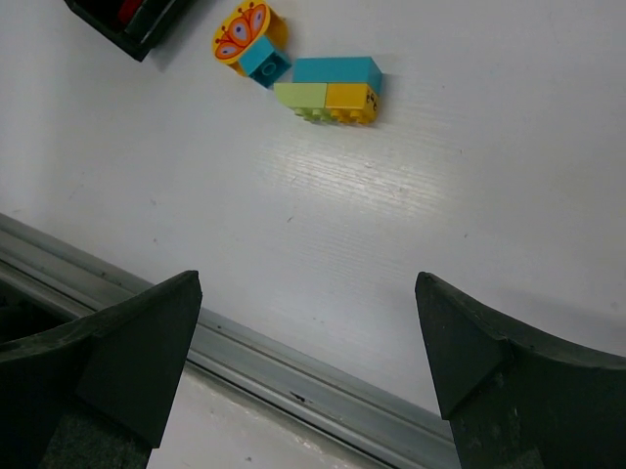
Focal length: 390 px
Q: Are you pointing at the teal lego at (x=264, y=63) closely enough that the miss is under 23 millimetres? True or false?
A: False.
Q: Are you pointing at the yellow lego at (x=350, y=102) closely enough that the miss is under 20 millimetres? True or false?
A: False.
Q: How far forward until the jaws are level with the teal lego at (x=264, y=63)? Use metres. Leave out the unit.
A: 0.232
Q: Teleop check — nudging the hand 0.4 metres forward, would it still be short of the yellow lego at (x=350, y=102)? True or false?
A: False.
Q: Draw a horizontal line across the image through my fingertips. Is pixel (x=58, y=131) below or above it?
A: Above.
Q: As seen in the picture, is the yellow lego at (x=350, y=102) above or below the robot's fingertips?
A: Above.
